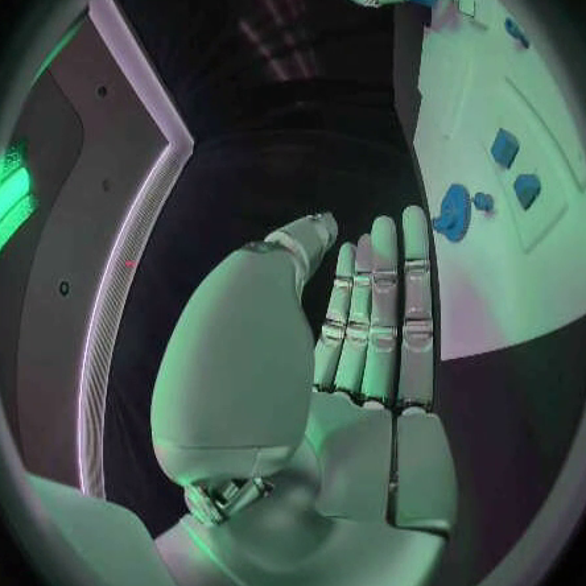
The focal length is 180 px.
Quick one: depth of the round blue wheel located at (452, 213)? Tell me briefly. Answer: Its depth is about 0.162 m.
From where the camera is, is point (436, 151) the more distant one compared to point (157, 162)? Yes or no? Answer: no
distance camera point (298, 147)
Tell me briefly. Answer: It's about 0.855 m away.
